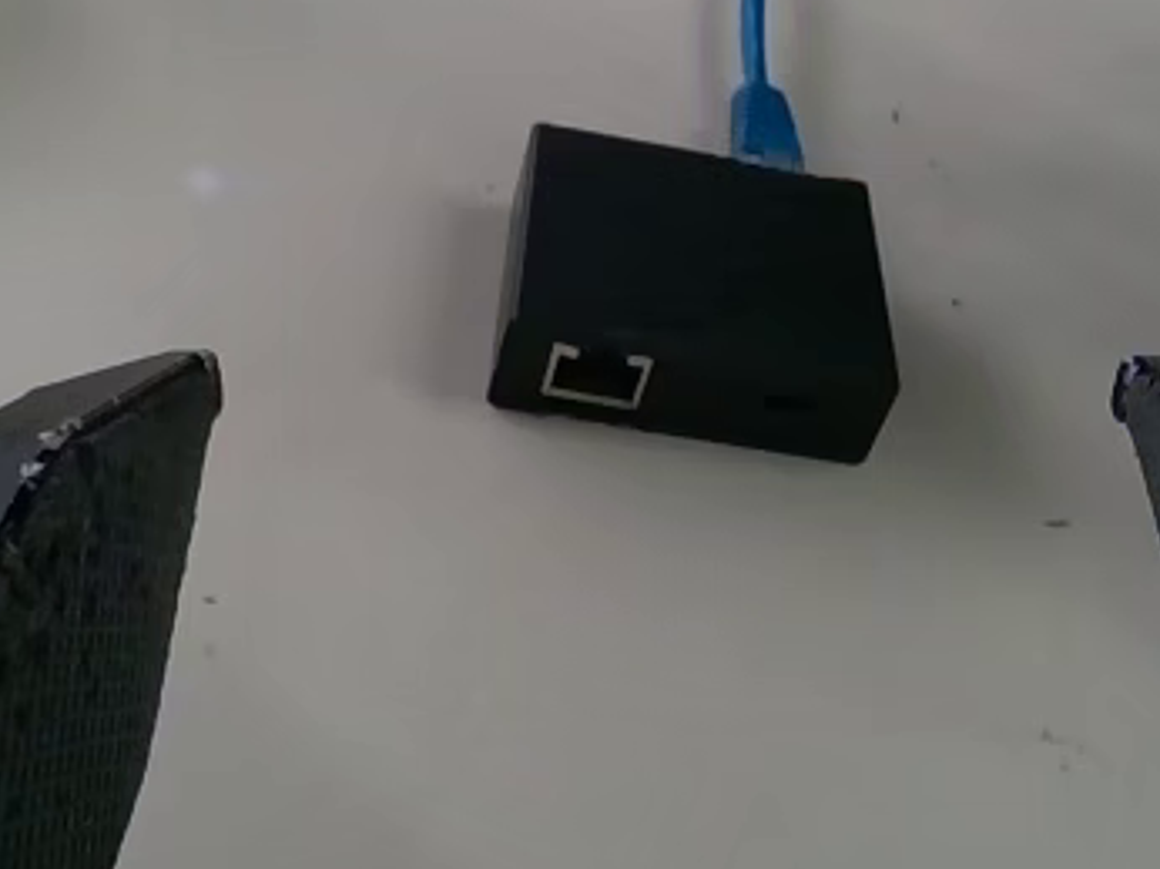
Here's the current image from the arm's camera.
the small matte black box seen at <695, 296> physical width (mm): 53
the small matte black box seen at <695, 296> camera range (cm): 18.0
